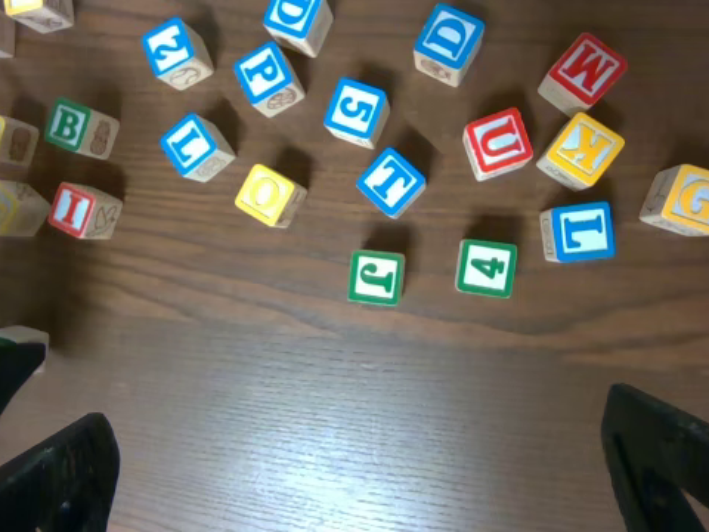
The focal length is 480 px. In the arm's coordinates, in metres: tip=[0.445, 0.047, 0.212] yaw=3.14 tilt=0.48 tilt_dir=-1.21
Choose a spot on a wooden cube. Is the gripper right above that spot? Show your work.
Wooden cube: pixel (269, 198)
Spot straight below the gripper: (405, 324)
Gap right in the picture ~ -0.080 m
Gap up in the picture ~ 0.079 m
Picture right, in the arm's axes = (cos(yaw), sin(yaw)) = (cos(3.14), sin(3.14)) = (-1.000, 0.002)
Picture up, in the arm's axes = (-sin(yaw), cos(yaw)) = (-0.002, -1.000)
Move = gap right * picture right + gap up * picture up = -0.080 * (-1.000, 0.002) + 0.079 * (-0.002, -1.000) = (0.080, -0.079) m
New position = tip + move = (0.445, 0.047) + (0.080, -0.079) = (0.525, -0.032) m
Distance to move = sqrt(0.080**2 + (-0.079)**2) = 0.112 m
Lined up (within 0.02 m)? 0.112 >= 0.02, so no
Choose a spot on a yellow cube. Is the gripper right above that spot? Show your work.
Yellow cube: pixel (581, 154)
Spot straight below the gripper: (405, 324)
Gap right in the picture ~ 0.098 m
Gap up in the picture ~ 0.099 m
Picture right, in the arm's axes = (cos(yaw), sin(yaw)) = (cos(3.14), sin(3.14)) = (-1.000, 0.002)
Picture up, in the arm's axes = (-sin(yaw), cos(yaw)) = (-0.002, -1.000)
Move = gap right * picture right + gap up * picture up = 0.098 * (-1.000, 0.002) + 0.099 * (-0.002, -1.000) = (-0.098, -0.099) m
New position = tip + move = (0.445, 0.047) + (-0.098, -0.099) = (0.347, -0.052) m
Distance to move = sqrt((-0.098)**2 + (-0.099)**2) = 0.139 m
Lined up (within 0.02 m)? 0.139 >= 0.02, so no
